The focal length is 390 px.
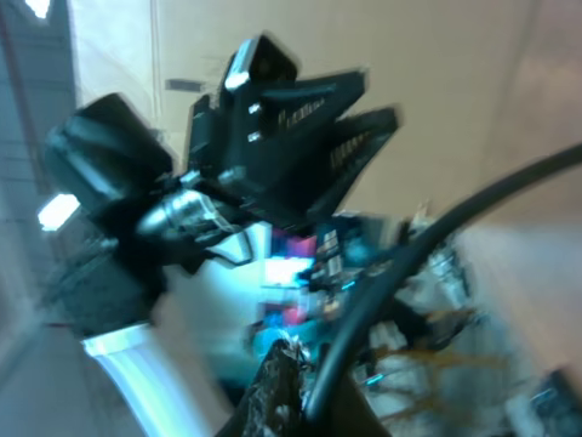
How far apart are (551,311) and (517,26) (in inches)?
20.31

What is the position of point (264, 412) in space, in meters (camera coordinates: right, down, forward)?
(-0.004, 0.030, 0.062)

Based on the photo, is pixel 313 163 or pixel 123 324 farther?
pixel 123 324

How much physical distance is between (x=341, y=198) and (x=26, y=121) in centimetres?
363.2

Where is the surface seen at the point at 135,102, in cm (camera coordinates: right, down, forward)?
(-30.3, -22.7, 78.4)

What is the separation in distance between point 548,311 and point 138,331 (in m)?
0.551

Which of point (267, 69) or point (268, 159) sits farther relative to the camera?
point (267, 69)

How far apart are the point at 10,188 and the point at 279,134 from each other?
3.722 meters

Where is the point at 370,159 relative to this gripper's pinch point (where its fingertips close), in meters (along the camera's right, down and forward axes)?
(0.042, -0.069, 0.134)

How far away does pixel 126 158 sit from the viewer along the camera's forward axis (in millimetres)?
268

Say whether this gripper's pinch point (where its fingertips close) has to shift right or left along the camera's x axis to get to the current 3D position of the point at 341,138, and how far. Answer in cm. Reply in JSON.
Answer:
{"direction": "right", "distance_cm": 2.6}

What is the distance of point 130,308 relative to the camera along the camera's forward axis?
28.8cm

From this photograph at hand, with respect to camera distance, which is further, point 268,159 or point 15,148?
point 15,148

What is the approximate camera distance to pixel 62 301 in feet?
0.926

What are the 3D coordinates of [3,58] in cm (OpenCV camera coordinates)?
(-209.3, -116.4, 296.0)

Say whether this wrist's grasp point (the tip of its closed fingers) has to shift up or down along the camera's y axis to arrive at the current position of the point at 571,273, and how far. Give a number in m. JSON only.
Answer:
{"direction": "down", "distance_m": 0.041}

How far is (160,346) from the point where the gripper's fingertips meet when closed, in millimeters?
250

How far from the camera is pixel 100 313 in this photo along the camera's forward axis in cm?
28.7

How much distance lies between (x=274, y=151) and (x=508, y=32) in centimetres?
71.8

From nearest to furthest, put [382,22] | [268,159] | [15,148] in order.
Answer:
1. [268,159]
2. [382,22]
3. [15,148]

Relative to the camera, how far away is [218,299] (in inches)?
136.33

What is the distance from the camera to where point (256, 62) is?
0.885ft

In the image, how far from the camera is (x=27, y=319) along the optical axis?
218.0cm

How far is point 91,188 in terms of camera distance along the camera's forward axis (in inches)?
10.44

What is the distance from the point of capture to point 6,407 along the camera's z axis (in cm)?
272.5

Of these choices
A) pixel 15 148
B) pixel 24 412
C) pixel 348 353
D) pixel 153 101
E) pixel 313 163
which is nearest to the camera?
pixel 348 353

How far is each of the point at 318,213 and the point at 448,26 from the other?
0.646 metres
